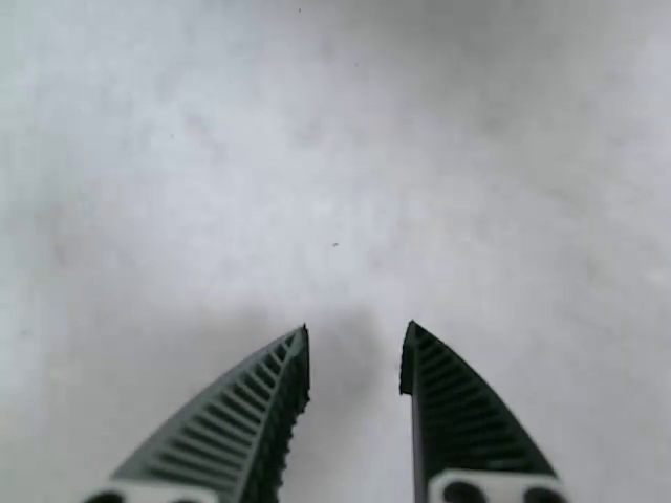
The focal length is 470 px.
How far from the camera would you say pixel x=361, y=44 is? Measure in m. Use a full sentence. The z-distance from the camera to pixel x=361, y=44 is 0.161 m.
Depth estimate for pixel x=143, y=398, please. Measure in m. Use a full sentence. From the viewpoint of this photo, pixel x=143, y=398 is 0.148 m away.
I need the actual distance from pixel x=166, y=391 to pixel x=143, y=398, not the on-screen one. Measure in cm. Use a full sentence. The segment joining pixel x=166, y=391 and pixel x=143, y=398 has a length of 0.8 cm.
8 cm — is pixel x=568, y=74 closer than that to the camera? No
